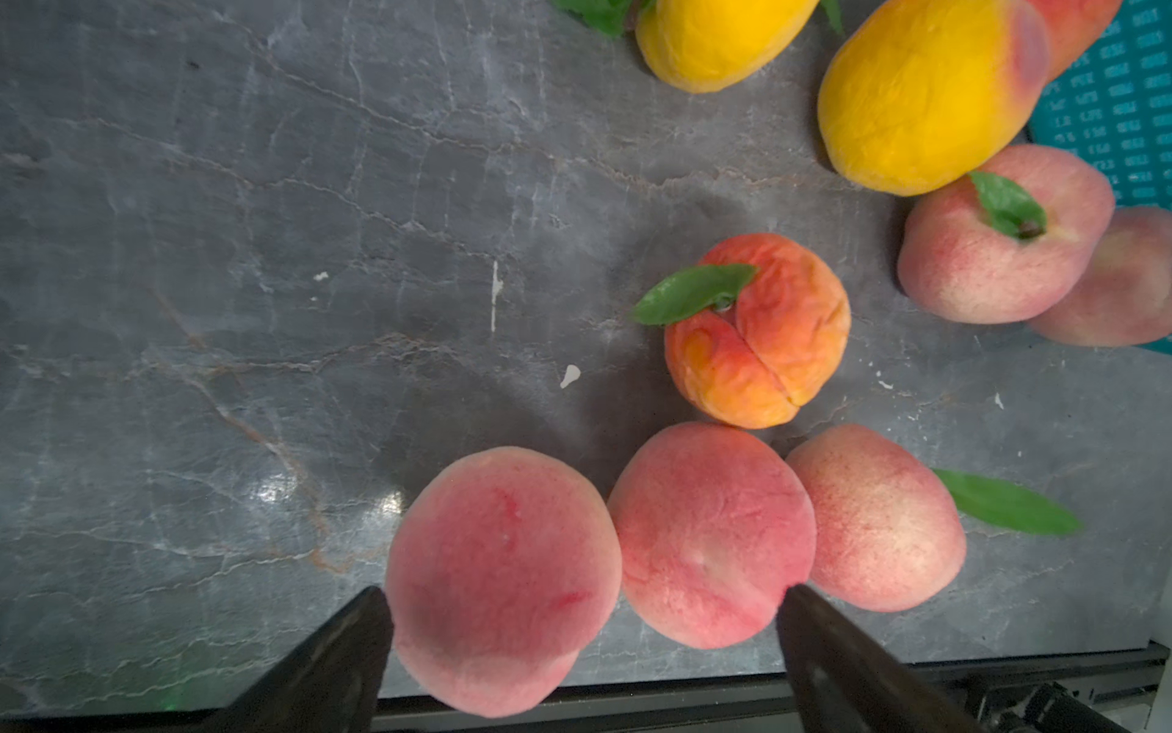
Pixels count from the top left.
[request] What does the pink-red peach near (506,561) measure across?
A) 110 millimeters
B) 60 millimeters
[reply] B
[request] camera to the pink-red peach near (506,561) distance pls
A) 177 millimeters
B) 105 millimeters
[reply] B
